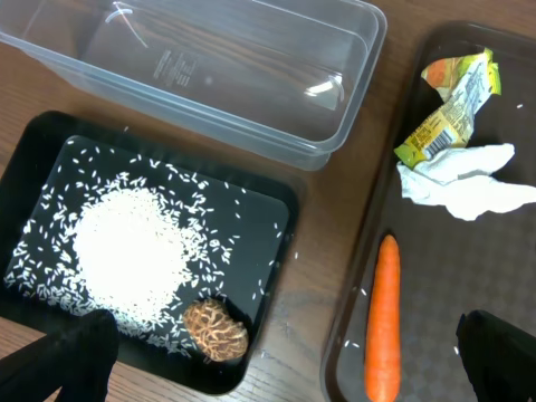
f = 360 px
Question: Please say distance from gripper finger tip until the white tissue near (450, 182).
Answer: Roughly 28 cm.

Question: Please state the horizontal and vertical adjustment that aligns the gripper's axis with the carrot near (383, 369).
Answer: Right by 8 cm and down by 18 cm.

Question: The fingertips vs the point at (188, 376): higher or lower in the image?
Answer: Higher.

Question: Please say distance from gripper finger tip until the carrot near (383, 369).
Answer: Roughly 24 cm.

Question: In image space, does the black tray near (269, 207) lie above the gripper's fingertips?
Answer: Yes.

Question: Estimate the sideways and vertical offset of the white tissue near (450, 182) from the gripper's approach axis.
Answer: Right by 14 cm and down by 6 cm.

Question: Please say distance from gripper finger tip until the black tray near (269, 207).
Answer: Roughly 26 cm.

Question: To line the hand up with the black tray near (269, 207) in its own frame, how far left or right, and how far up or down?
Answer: Left by 2 cm and down by 9 cm.

